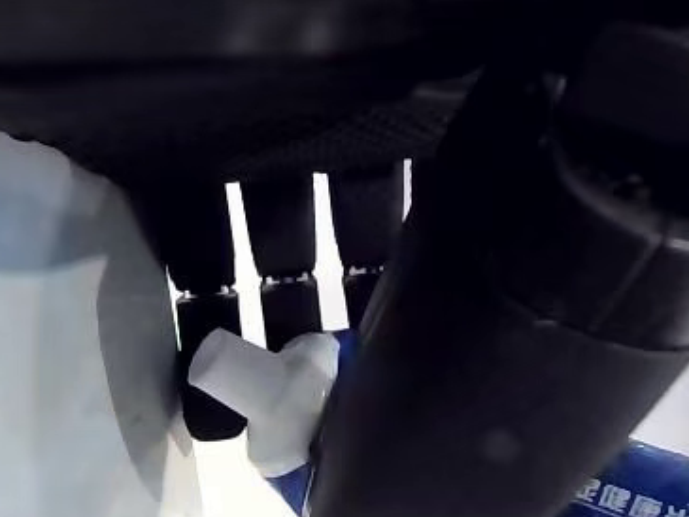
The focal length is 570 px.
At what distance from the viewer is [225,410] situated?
4.56 inches

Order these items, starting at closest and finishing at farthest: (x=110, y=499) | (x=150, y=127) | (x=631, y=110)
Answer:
1. (x=631, y=110)
2. (x=150, y=127)
3. (x=110, y=499)

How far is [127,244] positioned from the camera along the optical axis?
0.115 metres

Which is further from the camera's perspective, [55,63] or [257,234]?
[257,234]

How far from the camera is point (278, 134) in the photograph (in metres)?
0.081

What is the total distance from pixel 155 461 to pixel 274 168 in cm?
6.9

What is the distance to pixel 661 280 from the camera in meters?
0.041

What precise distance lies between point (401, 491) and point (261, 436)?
0.041 m

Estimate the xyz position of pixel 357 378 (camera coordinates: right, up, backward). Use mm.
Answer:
(1, -13, -59)

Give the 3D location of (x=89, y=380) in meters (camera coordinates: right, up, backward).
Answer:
(-0.046, -0.022, -0.102)

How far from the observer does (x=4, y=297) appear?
0.086 meters

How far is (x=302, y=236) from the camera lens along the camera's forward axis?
12.0 cm

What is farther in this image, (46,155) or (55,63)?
(46,155)

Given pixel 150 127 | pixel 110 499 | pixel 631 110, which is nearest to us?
pixel 631 110

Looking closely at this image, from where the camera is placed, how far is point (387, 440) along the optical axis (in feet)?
0.182

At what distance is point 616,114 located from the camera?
1.76 inches

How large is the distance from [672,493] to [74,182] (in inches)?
4.22

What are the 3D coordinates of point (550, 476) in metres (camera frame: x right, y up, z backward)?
(0.020, -0.021, -0.052)

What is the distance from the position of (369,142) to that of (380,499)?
0.160 ft

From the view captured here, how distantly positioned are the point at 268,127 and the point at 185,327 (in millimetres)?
58

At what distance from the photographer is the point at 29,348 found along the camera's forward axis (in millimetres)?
89

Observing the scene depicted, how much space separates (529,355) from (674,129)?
20 mm

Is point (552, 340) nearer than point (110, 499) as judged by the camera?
Yes
